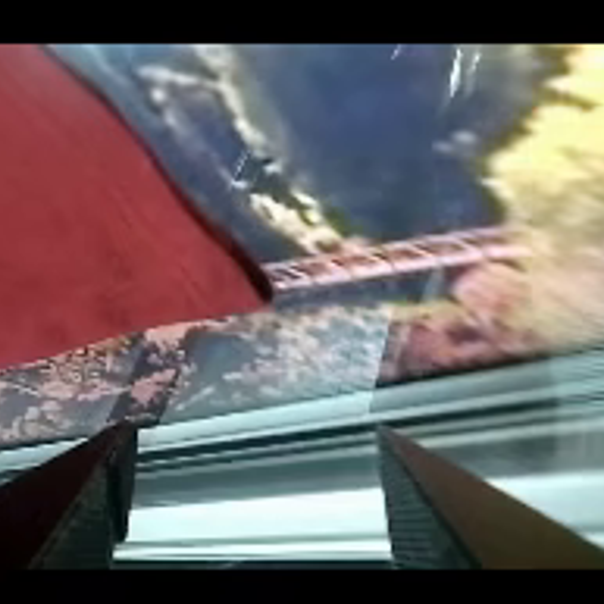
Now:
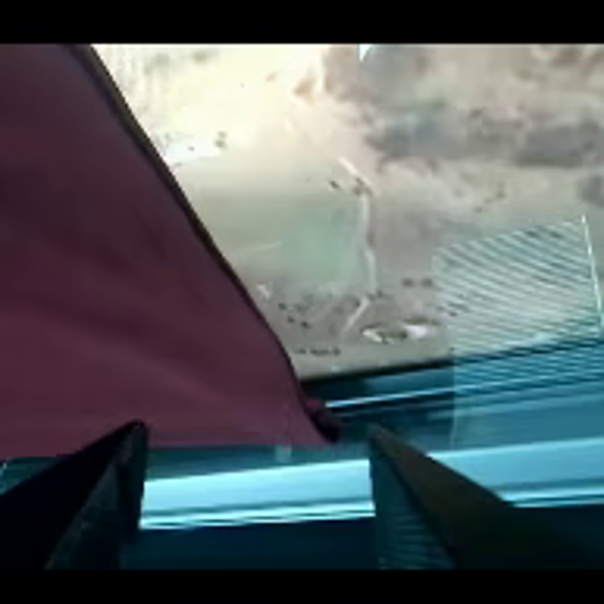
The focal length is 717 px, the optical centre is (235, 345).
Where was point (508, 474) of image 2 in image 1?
[601, 504]
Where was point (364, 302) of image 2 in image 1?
moved
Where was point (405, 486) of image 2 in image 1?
on the gripper
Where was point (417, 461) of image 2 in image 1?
on the gripper
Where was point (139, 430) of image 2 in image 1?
on the gripper
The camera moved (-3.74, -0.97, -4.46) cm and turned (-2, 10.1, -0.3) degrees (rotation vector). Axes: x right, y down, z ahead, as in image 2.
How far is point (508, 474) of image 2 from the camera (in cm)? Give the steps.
In image 1: (601, 504)
Lens distortion: small
Corrected for the turn = (601, 504) rotated by (2, -10.1, 0.3) degrees = (451, 469)
Shift in x = 451 - 508 = -57 px
Pixels from centre = 451 - 235 = 216 px
Depth = (focal length * move right - pixels from centre * move ahead) / shift = (717 * (-3.74) - 216 * (-4.46)) / (-57) = (-2681.58 - (-963.36)) / (-57) = -1718.22 / (-57) = 30.1 cm
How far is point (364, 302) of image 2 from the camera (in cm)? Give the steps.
In image 1: it moved, so can't triangulate
Depth ≈ 24.9 cm
